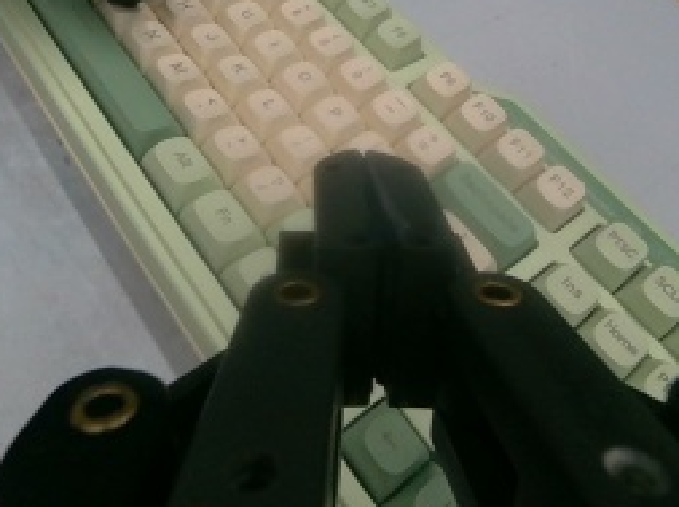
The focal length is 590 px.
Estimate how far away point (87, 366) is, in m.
0.165
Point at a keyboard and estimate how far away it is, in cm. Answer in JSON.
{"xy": [267, 71], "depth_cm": 21.5}
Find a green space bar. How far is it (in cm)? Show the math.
Position in the image: (140, 119)
Opposite edges: (66, 55), (105, 26)
Size in pixels = √((105 − 66)² + (55 − 26)²) = 49 px
Physical size ≈ 1.7 cm
Distance from the camera = focal length × physical size / size in pixels = 590 × 1.7 / 49 = 20.5 cm
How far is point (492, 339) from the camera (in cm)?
6.6
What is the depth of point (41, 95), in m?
0.207
